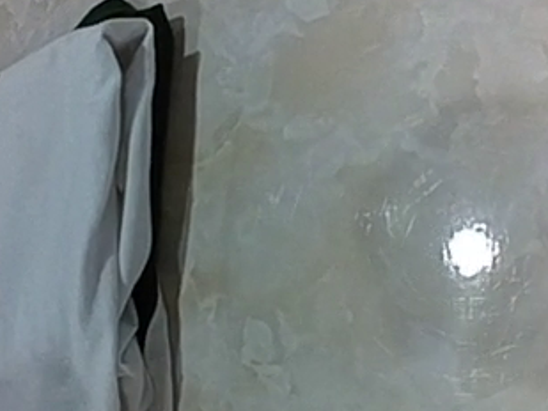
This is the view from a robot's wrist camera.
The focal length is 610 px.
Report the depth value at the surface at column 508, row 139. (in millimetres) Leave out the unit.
182
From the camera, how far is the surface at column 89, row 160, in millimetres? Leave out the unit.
216
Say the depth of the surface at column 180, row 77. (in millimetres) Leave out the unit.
255
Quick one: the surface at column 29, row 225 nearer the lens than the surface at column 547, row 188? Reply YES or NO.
NO
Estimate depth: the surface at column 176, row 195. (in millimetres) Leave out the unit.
243
